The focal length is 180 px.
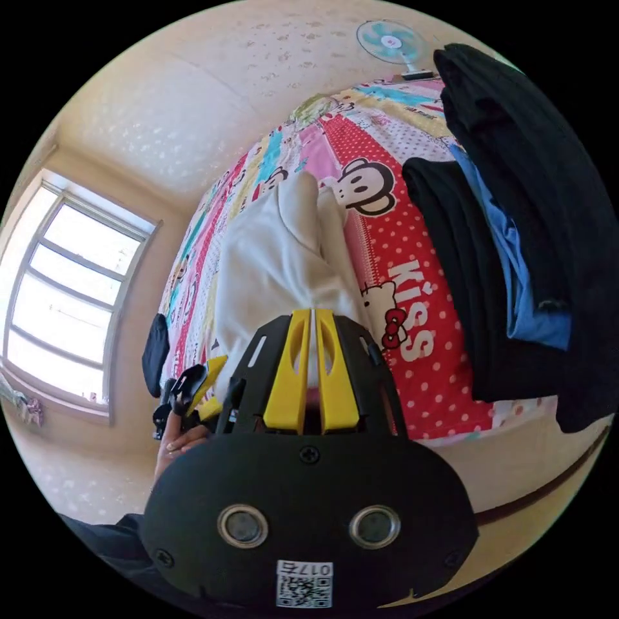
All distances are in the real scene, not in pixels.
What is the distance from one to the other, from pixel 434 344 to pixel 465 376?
1.86 inches

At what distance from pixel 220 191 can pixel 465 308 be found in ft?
4.858

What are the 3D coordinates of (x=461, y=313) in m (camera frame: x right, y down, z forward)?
(0.141, -0.002, 0.134)

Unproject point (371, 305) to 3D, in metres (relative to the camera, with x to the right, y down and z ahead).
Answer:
(0.074, -0.011, 0.215)

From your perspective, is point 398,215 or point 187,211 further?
point 187,211

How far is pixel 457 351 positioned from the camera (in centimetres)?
14.6

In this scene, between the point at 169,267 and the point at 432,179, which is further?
the point at 169,267

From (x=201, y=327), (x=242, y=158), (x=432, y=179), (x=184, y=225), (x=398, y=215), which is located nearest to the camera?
(x=432, y=179)

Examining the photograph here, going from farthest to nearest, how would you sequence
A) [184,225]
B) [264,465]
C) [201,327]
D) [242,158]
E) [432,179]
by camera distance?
[184,225] → [242,158] → [201,327] → [432,179] → [264,465]

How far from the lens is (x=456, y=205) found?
0.420 ft

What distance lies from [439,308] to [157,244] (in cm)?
220.7

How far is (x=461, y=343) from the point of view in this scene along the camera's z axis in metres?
0.145

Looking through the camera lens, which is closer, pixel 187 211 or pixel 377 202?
pixel 377 202

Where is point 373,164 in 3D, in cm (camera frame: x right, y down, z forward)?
(13.3, -32.0, 29.3)

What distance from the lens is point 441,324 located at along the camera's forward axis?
163mm

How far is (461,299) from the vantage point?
0.441 feet

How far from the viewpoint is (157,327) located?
0.806 meters

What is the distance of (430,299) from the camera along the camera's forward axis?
17.6cm

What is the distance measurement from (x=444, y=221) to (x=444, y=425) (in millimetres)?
213

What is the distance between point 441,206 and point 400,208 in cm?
9.5

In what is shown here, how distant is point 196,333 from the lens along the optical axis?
50.1 centimetres

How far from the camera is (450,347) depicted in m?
0.151

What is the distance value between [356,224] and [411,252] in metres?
0.109
